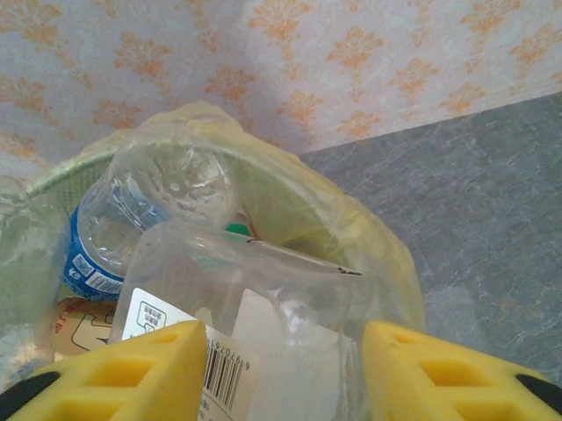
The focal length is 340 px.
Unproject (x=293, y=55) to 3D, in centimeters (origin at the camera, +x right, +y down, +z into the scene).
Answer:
(1.0, -16.4, 36.9)

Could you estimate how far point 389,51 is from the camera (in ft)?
1.247

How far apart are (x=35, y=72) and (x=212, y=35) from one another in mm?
183

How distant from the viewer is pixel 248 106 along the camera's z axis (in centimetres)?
42.3

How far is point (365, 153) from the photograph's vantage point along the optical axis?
498 millimetres

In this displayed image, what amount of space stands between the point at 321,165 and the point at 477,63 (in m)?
0.231

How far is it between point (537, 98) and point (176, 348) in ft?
1.919

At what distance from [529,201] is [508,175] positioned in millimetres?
40

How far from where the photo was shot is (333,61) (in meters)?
0.383

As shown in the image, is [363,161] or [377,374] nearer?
[377,374]

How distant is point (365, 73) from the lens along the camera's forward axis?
40.3 centimetres

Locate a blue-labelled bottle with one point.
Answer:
[114,237]

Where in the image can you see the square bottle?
(264,316)

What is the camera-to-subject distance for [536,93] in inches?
18.60

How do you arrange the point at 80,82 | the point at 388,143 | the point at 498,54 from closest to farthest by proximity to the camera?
the point at 80,82 → the point at 498,54 → the point at 388,143

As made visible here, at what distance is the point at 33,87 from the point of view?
0.357 metres

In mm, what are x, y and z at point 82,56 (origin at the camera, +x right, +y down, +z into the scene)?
(-198, -149, 334)

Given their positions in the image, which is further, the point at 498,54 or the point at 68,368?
the point at 498,54

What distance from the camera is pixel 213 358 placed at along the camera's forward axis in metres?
0.107
